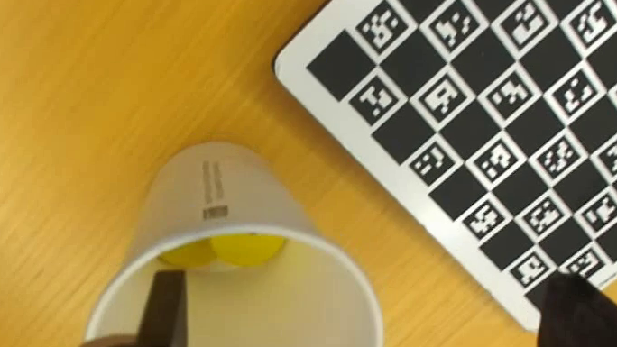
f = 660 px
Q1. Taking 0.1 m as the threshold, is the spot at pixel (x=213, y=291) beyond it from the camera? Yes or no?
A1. Yes

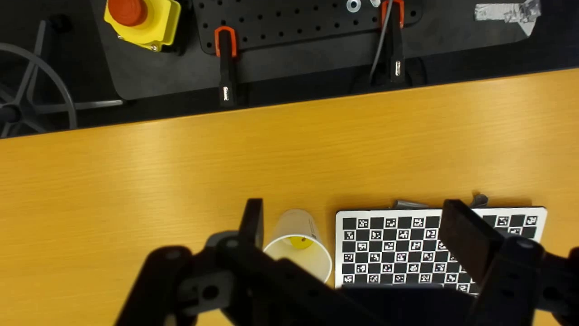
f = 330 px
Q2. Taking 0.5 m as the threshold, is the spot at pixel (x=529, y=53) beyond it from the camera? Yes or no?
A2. Yes

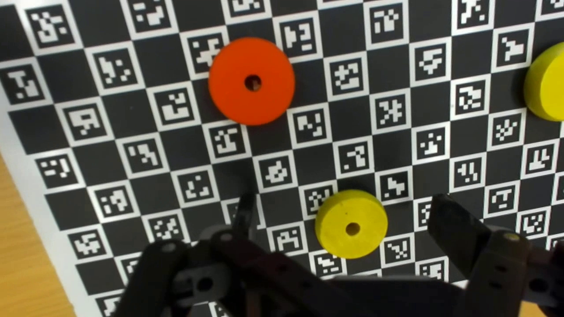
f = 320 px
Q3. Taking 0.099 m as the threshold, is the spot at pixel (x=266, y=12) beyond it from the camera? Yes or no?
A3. Yes

